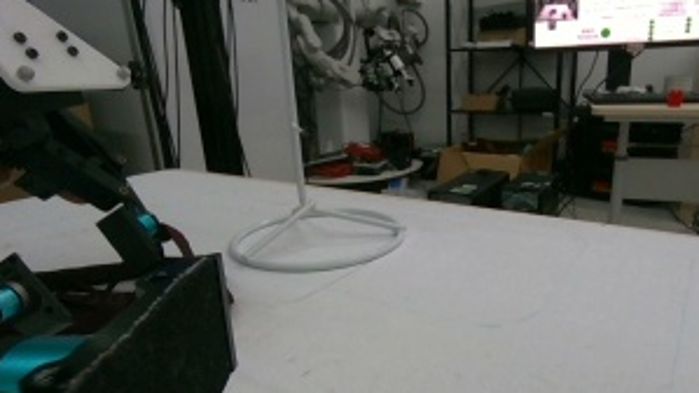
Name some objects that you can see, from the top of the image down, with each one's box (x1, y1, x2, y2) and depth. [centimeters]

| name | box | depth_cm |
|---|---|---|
| cardboard box | [477, 28, 528, 47] | 287.7 |
| cardboard box | [461, 94, 500, 112] | 292.2 |
| cardboard box | [524, 129, 566, 173] | 254.5 |
| cardboard box | [437, 145, 524, 182] | 246.1 |

